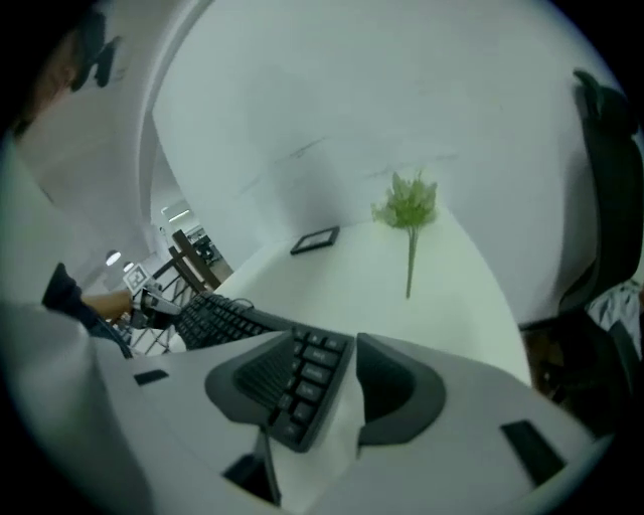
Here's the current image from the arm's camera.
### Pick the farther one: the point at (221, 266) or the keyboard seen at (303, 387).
The point at (221, 266), it's more distant.

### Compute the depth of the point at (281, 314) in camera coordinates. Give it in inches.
11.2 inches from the camera.

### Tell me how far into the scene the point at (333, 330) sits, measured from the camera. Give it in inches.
The depth is 8.2 inches.

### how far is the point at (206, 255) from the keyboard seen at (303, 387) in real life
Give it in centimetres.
Straight line: 678.7 centimetres.

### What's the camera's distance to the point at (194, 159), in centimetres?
The depth is 60.7 centimetres.

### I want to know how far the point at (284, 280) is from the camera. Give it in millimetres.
About 391 millimetres from the camera.

